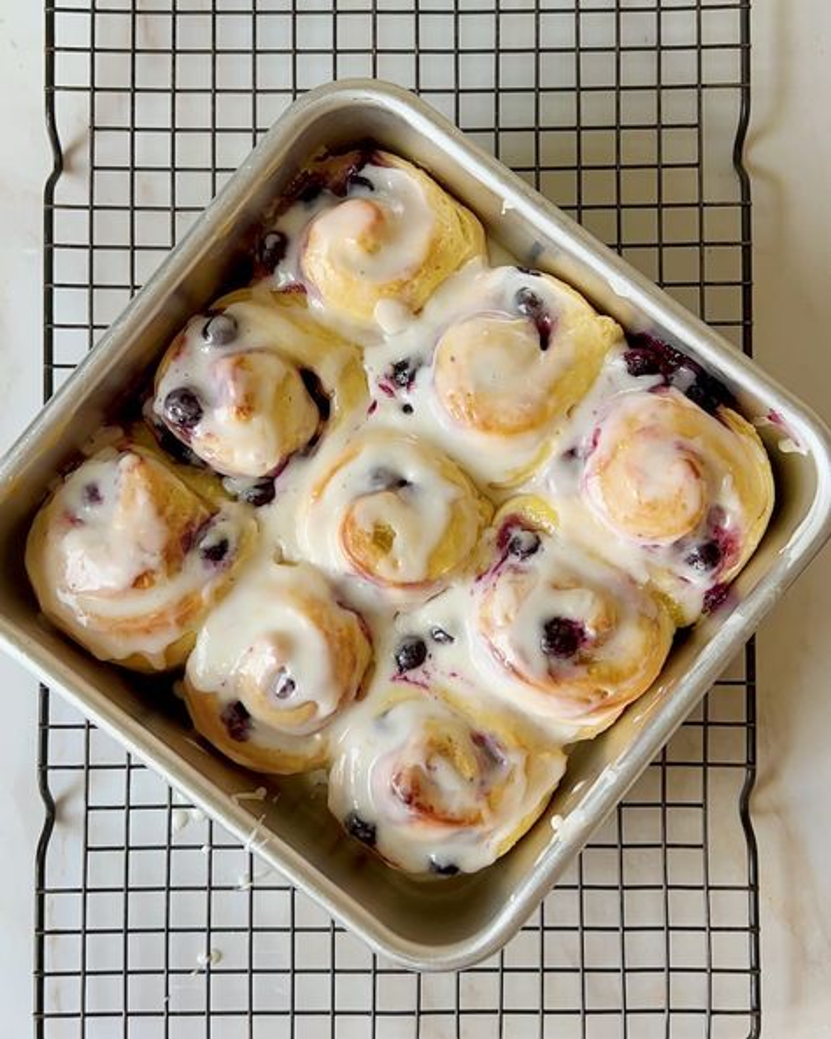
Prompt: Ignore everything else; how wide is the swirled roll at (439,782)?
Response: 7.8cm

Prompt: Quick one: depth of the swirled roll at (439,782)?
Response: 75.4cm

